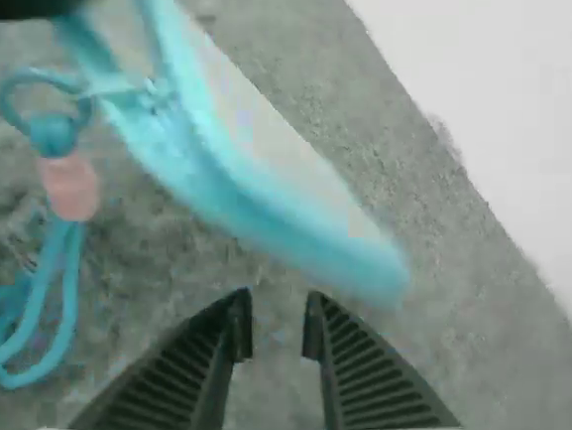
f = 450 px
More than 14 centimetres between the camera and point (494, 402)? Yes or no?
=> yes
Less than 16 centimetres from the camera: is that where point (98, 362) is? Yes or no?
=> no
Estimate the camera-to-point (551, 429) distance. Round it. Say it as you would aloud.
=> thirty-four centimetres
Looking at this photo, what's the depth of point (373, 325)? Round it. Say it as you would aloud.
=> thirty centimetres
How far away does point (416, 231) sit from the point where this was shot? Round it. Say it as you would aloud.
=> thirty-six centimetres
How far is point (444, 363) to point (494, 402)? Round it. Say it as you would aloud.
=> five centimetres
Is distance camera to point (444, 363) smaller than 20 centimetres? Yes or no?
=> no
